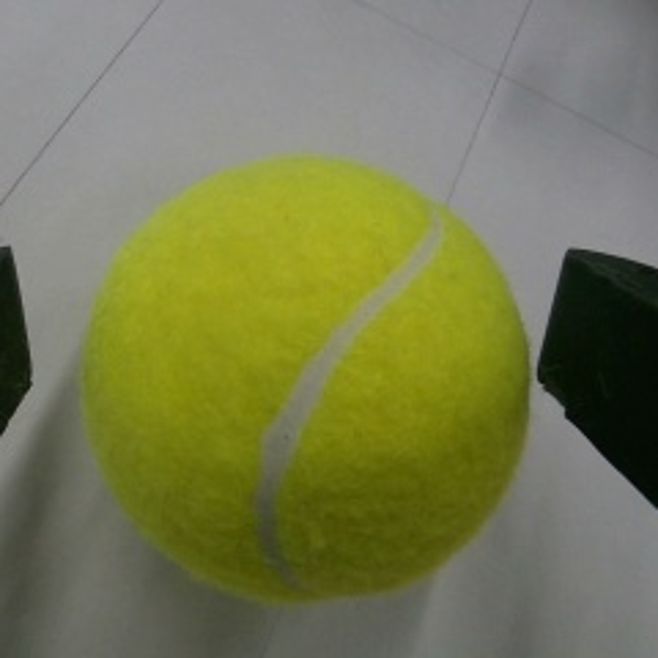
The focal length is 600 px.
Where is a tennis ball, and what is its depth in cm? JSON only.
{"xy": [305, 366], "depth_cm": 6.4}
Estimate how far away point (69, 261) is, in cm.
13.0
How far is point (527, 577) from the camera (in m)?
0.124
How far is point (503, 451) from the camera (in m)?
0.073
